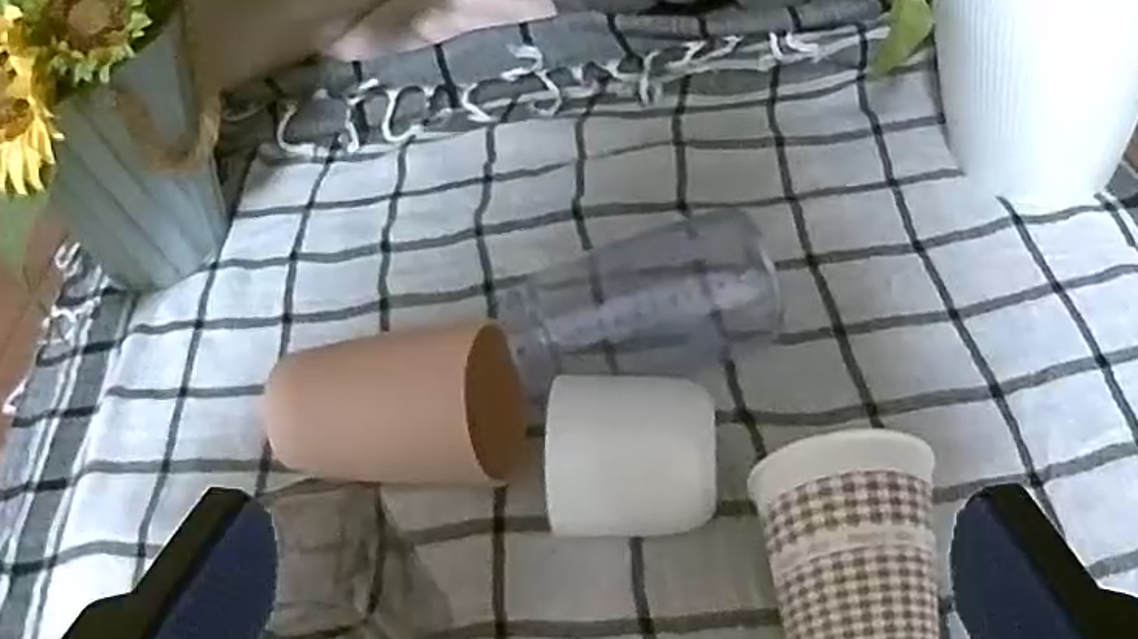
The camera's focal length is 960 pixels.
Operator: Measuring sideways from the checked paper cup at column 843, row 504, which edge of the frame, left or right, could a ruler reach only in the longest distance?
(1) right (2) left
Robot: (2)
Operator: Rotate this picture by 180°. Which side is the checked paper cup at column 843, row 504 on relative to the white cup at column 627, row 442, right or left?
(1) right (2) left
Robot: (2)
